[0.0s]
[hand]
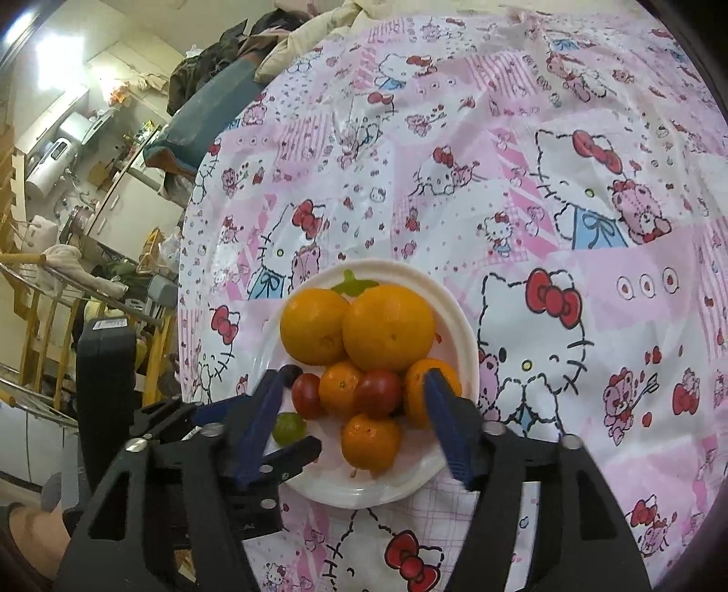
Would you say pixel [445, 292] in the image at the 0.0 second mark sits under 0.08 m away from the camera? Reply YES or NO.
NO.
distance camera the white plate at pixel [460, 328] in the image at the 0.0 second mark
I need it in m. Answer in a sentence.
The photo places the white plate at pixel [460, 328] in the image at the 0.0 second mark at a depth of 0.178 m.
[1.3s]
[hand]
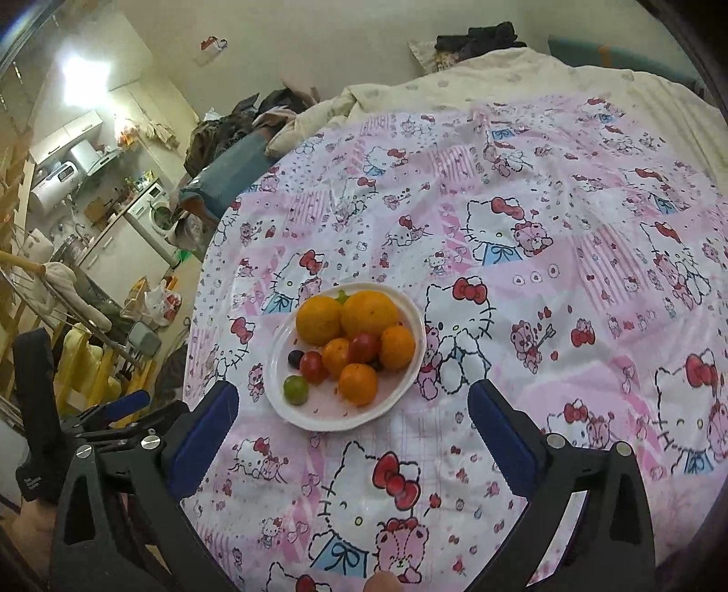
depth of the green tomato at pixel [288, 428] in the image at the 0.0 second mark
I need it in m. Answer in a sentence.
The distance from the camera to the green tomato at pixel [288, 428] in the image at the 0.0 second mark is 0.203 m.
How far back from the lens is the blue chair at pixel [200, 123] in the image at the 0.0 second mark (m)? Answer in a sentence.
Relative to the camera, the blue chair at pixel [200, 123] in the image at the 0.0 second mark sits at a depth of 0.395 m.
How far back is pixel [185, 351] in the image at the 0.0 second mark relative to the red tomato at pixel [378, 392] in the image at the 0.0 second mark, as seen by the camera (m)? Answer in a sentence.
The depth gap between the red tomato at pixel [378, 392] in the image at the 0.0 second mark and the farther pixel [185, 351] in the image at the 0.0 second mark is 0.236 m.
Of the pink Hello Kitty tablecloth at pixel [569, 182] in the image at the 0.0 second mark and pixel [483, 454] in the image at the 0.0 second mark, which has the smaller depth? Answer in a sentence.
The nearer to the camera, of the pink Hello Kitty tablecloth at pixel [569, 182] in the image at the 0.0 second mark and pixel [483, 454] in the image at the 0.0 second mark, is pixel [483, 454] in the image at the 0.0 second mark.
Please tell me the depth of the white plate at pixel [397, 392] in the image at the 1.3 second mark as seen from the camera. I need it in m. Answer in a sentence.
The estimated depth of the white plate at pixel [397, 392] in the image at the 1.3 second mark from the camera is 0.255 m.
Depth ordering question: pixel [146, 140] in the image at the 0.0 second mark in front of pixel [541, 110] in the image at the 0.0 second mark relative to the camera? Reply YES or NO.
NO.
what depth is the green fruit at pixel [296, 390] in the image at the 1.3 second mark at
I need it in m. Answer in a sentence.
The camera is separated from the green fruit at pixel [296, 390] in the image at the 1.3 second mark by 0.292 m.
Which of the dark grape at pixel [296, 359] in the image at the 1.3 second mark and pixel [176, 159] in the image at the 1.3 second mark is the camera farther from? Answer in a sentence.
Out of the dark grape at pixel [296, 359] in the image at the 1.3 second mark and pixel [176, 159] in the image at the 1.3 second mark, the one further from the camera is pixel [176, 159] in the image at the 1.3 second mark.
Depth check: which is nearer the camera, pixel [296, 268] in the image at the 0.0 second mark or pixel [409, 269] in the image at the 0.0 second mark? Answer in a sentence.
Between pixel [296, 268] in the image at the 0.0 second mark and pixel [409, 269] in the image at the 0.0 second mark, the one that comes first in depth is pixel [409, 269] in the image at the 0.0 second mark.
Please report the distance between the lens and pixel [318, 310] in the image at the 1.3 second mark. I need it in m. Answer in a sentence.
The estimated depth of pixel [318, 310] in the image at the 1.3 second mark from the camera is 0.326 m.
